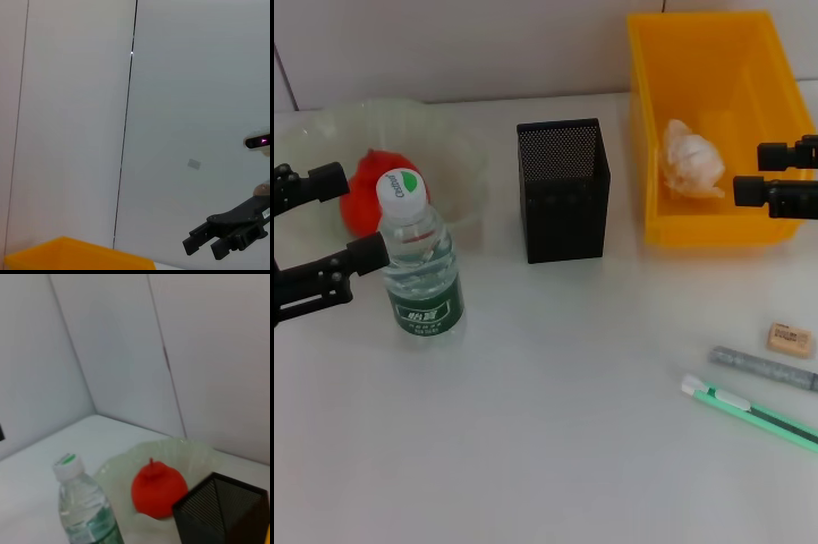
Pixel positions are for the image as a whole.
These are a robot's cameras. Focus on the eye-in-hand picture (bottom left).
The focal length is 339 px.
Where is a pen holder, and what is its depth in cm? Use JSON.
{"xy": [224, 510], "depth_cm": 40.7}
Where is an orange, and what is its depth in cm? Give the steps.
Position in the image: (158, 489)
Opposite edges: (142, 513), (172, 467)
Apparent span = sqrt((172 - 142)^2 + (513 - 467)^2) = 55 px
Physical span ≈ 8.1 cm
Distance from the camera = focal length * physical span / apparent span = 339 * 8.1 / 55 = 49.9 cm
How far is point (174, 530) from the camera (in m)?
0.477
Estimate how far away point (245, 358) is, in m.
0.497
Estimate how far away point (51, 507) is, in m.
0.617
